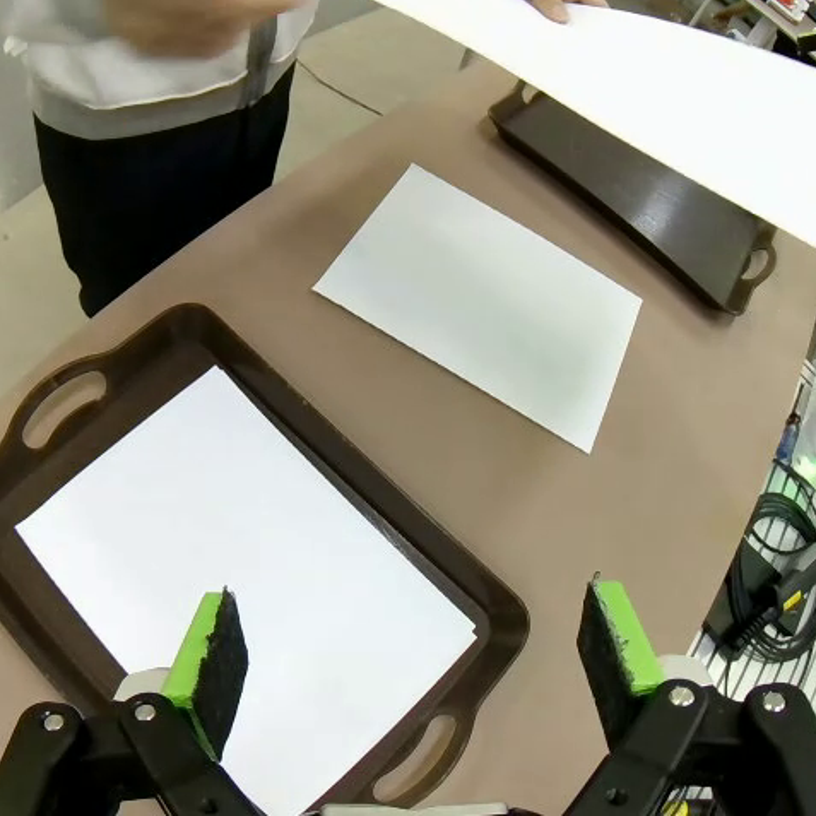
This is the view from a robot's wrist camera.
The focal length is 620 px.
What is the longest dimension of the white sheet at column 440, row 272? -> Approx. 29.8 cm
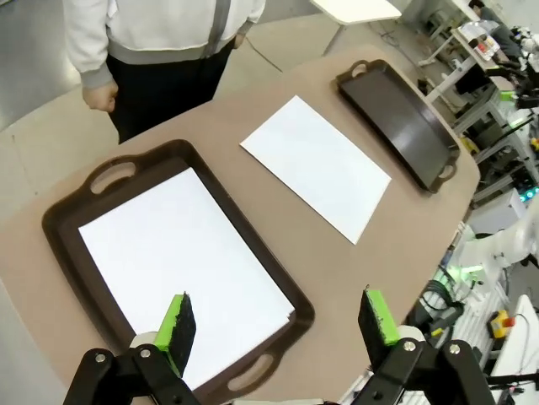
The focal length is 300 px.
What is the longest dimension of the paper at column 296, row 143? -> Approx. 29.7 cm
